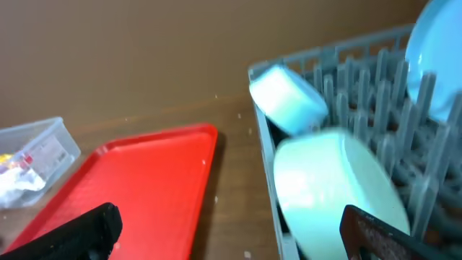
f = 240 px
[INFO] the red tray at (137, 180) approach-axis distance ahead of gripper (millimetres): 269
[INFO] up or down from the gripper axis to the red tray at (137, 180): down
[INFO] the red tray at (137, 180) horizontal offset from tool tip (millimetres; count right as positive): -165
